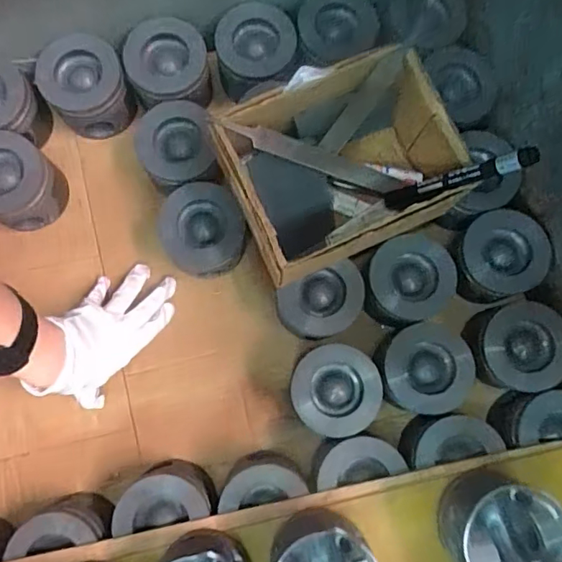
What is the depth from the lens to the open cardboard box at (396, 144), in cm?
51.0
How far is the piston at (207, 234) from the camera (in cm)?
57.5
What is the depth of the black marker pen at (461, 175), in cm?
46.8
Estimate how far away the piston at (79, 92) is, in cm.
59.5
